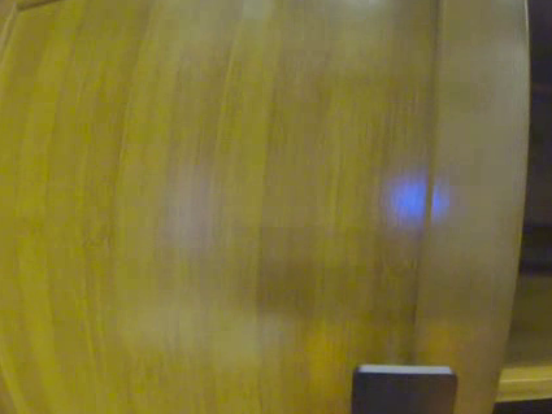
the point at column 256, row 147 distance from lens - 6 in.
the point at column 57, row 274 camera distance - 7 in.
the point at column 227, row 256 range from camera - 6 in.
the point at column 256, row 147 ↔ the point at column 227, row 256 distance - 2 in.
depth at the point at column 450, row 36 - 5 in.
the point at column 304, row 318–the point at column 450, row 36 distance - 5 in.
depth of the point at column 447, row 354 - 5 in.
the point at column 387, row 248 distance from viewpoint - 6 in.
